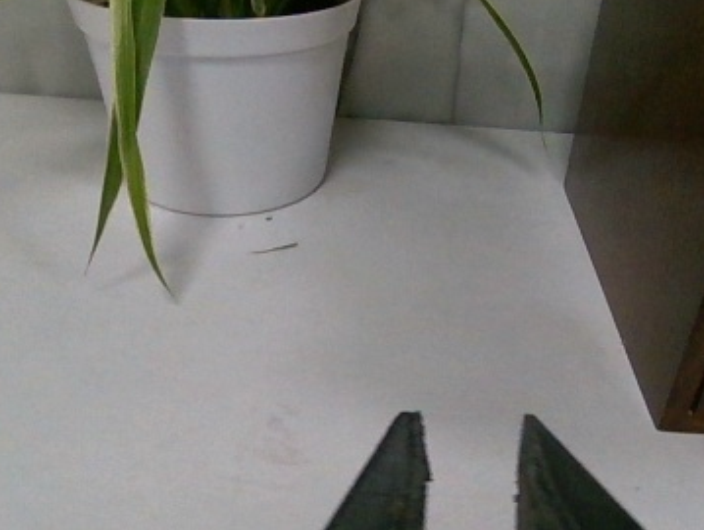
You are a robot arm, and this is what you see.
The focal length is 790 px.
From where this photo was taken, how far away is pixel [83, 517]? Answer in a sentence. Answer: Pixel [83, 517] sits about 31.0 cm away.
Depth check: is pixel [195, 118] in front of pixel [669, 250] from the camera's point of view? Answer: Nope.
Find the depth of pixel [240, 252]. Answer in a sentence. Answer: It's roughly 48.6 cm from the lens.
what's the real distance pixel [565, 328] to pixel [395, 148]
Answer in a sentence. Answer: That's roughly 25.3 cm.
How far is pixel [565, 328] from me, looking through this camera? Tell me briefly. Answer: About 42.6 cm from the camera.
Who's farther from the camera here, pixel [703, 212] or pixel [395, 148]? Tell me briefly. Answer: Looks like pixel [395, 148].
